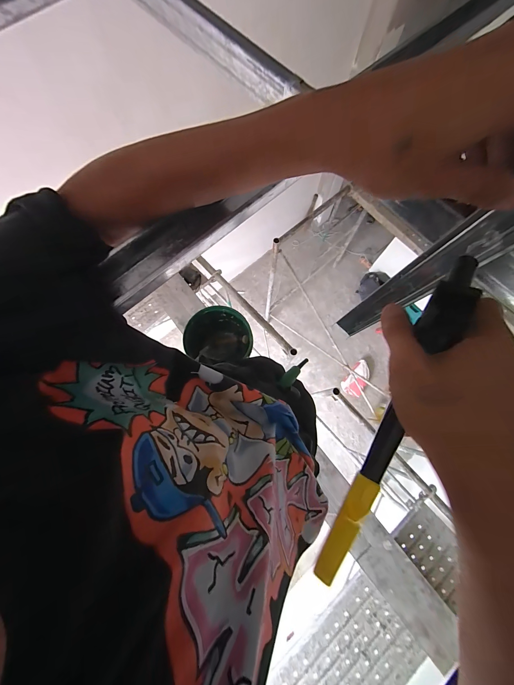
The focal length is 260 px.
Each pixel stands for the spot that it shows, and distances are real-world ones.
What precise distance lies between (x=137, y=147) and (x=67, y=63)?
409 mm

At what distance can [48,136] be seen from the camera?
0.51m

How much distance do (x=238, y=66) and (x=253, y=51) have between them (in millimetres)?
22

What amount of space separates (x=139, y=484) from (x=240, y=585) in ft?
0.36

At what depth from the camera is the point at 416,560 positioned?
4.000 feet

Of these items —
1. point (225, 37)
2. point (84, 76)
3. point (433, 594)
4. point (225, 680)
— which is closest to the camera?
point (225, 680)

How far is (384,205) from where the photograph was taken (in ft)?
5.58

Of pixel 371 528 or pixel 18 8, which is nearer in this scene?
pixel 18 8

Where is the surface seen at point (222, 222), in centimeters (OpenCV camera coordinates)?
(-3.3, -11.3, 24.7)

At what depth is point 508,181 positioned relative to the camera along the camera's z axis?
0.496ft

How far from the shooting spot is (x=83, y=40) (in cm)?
39.2

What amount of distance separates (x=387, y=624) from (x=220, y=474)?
1636 mm

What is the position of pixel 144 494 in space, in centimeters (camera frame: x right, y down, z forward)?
(-8.0, 10.8, 18.6)

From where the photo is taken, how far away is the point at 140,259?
258 mm

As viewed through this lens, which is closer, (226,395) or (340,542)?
(340,542)

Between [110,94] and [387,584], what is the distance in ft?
6.26

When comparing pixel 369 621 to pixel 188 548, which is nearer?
pixel 188 548

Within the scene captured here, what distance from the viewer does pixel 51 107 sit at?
47.8 centimetres

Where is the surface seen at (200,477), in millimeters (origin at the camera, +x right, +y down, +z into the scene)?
(-50, 119, 230)

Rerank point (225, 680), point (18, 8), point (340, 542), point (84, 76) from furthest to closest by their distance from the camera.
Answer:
point (84, 76) > point (18, 8) > point (340, 542) > point (225, 680)

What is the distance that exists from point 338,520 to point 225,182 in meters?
0.28

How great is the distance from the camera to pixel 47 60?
0.40 m

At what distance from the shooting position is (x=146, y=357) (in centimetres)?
26.5
